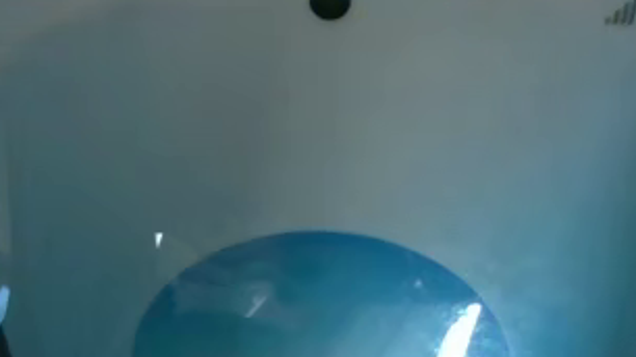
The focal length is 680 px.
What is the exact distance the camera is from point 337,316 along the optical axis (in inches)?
2.93

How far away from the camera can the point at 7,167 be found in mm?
67

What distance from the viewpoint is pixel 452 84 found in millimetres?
63

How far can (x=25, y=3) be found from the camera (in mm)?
61

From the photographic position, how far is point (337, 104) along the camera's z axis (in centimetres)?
6.4

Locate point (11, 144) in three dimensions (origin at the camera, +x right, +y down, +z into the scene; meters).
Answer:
(-0.030, -0.003, 0.067)

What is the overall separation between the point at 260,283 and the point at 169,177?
0.015m

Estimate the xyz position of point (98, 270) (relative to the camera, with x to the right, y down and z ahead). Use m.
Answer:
(-0.023, 0.010, 0.072)

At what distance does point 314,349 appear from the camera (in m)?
0.076

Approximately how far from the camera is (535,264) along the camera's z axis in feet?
0.233

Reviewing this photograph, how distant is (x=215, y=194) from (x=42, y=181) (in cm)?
1.7

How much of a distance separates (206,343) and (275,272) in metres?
0.013

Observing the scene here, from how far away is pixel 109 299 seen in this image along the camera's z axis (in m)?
0.074

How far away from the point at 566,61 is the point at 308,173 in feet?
0.086

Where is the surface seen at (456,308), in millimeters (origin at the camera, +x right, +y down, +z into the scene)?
(15, 14, 74)

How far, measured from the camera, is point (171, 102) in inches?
2.54

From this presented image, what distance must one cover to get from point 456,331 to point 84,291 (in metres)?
0.041

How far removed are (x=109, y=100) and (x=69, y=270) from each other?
0.066 ft
